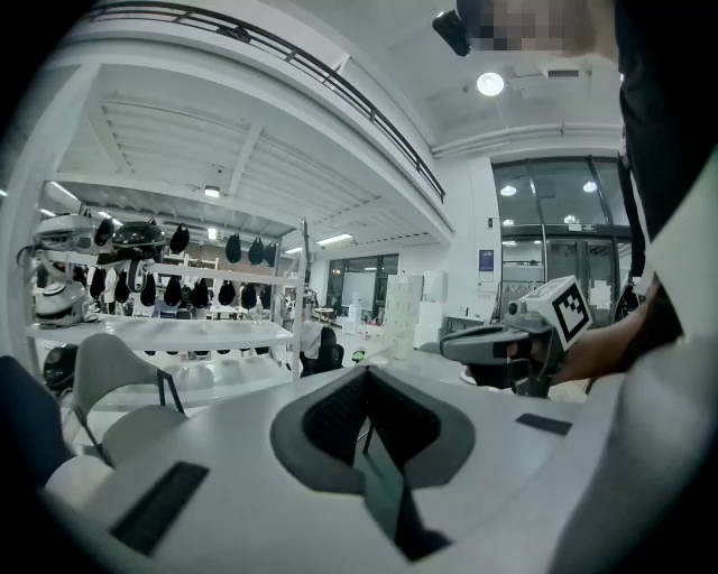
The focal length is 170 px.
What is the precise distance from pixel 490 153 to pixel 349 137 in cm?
384.9

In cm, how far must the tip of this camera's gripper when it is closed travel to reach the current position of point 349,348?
376.8

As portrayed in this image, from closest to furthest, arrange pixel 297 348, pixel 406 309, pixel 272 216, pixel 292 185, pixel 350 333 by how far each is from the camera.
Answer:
pixel 272 216
pixel 297 348
pixel 292 185
pixel 406 309
pixel 350 333

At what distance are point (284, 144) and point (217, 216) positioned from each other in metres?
1.156

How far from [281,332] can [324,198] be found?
238.4cm

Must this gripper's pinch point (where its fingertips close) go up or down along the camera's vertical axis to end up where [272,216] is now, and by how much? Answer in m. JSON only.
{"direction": "up", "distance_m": 0.522}

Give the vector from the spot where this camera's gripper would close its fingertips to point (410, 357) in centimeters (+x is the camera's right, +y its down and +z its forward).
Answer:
(28.9, 40.8, 90.3)

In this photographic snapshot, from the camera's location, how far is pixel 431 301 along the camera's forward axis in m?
3.492

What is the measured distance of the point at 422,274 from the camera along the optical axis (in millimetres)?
3796

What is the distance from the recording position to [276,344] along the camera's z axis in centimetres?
106.9

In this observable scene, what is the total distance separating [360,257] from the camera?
5463 mm

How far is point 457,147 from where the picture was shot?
10.009 ft

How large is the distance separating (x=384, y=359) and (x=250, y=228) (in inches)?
59.99

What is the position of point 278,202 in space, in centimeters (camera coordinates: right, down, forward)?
(-156.7, -153.3, 277.8)

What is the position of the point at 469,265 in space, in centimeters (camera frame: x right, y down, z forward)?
(228.5, -42.5, 330.3)

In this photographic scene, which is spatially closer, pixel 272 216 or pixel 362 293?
pixel 272 216

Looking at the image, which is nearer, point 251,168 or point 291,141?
point 291,141

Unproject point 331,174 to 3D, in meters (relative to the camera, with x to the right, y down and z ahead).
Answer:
(-0.430, -1.498, 2.040)

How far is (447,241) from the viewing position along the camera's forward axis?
3.545 m

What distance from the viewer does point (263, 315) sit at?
1.573 m

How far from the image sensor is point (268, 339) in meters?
1.040

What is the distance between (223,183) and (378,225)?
10.233ft

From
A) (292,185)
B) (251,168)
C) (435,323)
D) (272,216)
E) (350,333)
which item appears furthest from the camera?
(350,333)

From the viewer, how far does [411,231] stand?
3.971 meters

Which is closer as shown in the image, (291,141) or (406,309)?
(291,141)

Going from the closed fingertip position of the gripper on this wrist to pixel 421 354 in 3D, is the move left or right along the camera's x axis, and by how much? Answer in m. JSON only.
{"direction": "right", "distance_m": 0.381}

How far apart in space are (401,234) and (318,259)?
3198 millimetres
